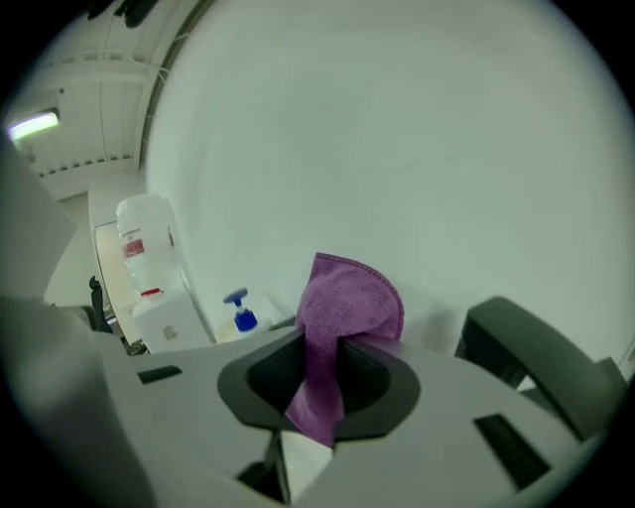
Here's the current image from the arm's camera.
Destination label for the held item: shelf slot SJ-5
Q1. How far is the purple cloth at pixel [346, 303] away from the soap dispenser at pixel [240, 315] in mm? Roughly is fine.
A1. 177 mm

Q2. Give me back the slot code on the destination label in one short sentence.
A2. The slot code is SJ-5.

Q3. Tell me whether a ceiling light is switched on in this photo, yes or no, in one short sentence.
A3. Yes, a ceiling light is switched on.

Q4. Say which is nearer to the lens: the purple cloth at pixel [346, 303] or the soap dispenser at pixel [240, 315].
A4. the purple cloth

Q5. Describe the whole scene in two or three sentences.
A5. A gripper holds a piece of fabric in front of a large, plain pale wall. To the left are a pump-top bottle, a white box-like unit and a large clear plastic container. A lit ceiling lamp shows at the upper left.

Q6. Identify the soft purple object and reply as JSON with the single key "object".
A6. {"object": "cloth"}

